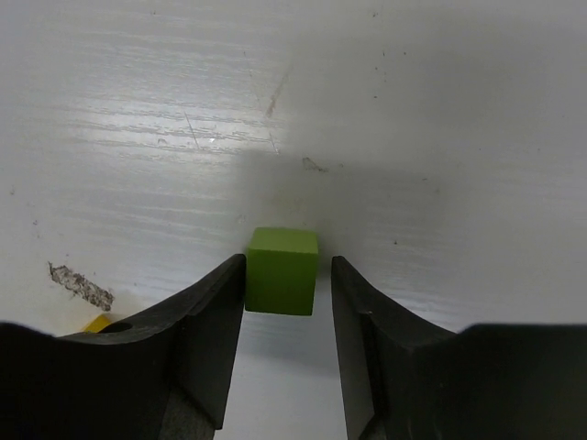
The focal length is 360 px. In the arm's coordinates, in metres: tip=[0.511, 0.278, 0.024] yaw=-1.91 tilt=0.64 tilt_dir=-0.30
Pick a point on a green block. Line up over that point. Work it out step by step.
Green block: pixel (282, 256)
Spot straight below the gripper: (287, 263)
Offset right in the picture ≈ 0.000 m
Offset up in the picture ≈ 0.009 m
Picture right, in the arm's axes = (cos(yaw), sin(yaw)) = (cos(-1.91), sin(-1.91)) = (-0.333, -0.943)
Picture up, in the arm's axes = (-sin(yaw), cos(yaw)) = (0.943, -0.333)
Move = offset right × picture right + offset up × picture up = 0.000 × (-0.333, -0.943) + 0.009 × (0.943, -0.333) = (0.008, -0.003) m
New position = tip + move = (0.511, 0.278) + (0.008, -0.003) = (0.519, 0.275) m
Length of the move = √(0.008² + (-0.003)²) = 0.009 m
Lined up already (within 0.02 m)? 0.009 < 0.02, so yes
